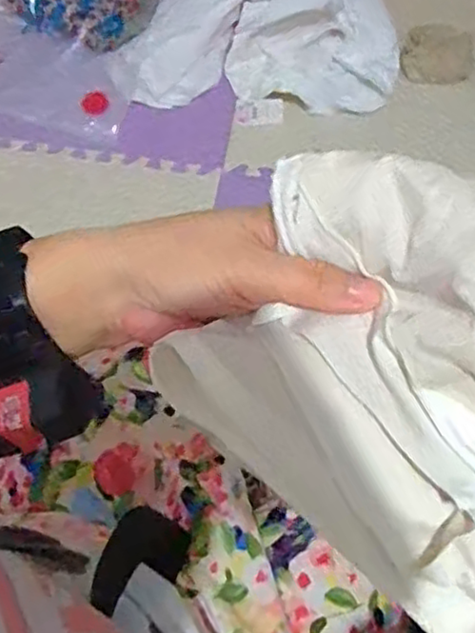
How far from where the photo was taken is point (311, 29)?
1.224 meters

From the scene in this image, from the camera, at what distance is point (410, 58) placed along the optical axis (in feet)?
4.009

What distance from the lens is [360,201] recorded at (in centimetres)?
27.1

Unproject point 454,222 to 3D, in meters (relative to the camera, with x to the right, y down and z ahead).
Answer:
(0.083, -0.036, 0.247)

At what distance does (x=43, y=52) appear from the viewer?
4.031 feet

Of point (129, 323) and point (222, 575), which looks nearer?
point (129, 323)

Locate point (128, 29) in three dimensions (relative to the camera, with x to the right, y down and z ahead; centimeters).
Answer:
(-20.3, -53.8, 120.0)

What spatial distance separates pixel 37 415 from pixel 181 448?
279 millimetres

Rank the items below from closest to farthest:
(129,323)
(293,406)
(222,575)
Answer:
(293,406) → (129,323) → (222,575)

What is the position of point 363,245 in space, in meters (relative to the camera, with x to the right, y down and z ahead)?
(0.053, -0.031, 0.274)

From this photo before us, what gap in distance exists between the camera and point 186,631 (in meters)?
0.416

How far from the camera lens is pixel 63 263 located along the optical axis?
0.304 meters

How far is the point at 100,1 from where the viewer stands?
1192mm

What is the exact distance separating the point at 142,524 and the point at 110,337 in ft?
0.484

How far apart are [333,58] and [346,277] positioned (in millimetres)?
1085

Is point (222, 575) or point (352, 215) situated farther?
point (222, 575)

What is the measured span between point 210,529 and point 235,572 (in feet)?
0.113

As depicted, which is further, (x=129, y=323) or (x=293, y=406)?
(x=129, y=323)

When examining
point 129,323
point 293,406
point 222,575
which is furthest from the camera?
point 222,575

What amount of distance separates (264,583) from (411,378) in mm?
297

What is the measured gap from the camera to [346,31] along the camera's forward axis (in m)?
1.232

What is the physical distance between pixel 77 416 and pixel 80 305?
0.048m

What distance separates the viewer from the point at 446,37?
1.207m
